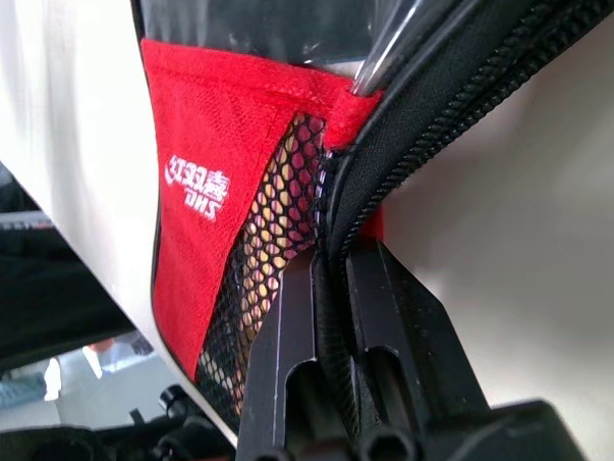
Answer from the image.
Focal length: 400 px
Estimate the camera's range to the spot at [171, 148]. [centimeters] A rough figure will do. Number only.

15

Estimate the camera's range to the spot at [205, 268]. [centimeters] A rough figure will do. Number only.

14

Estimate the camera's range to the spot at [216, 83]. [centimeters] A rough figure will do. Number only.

12

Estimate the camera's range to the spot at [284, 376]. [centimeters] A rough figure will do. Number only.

6

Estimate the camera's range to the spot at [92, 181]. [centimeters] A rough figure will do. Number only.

28

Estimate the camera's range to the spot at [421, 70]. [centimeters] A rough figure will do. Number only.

6

